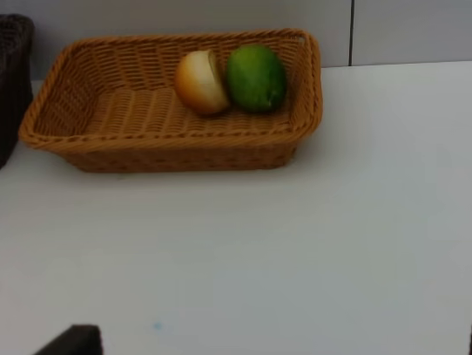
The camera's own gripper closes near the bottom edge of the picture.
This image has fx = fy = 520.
In the gripper's frame, the green fruit sits relative to its pointing line, up or down, at 1 mm up.
The left/right gap between the gripper fingers and the green fruit measures 14 mm to the left.
The fingertips would draw level with the green fruit after a forward move of 436 mm.
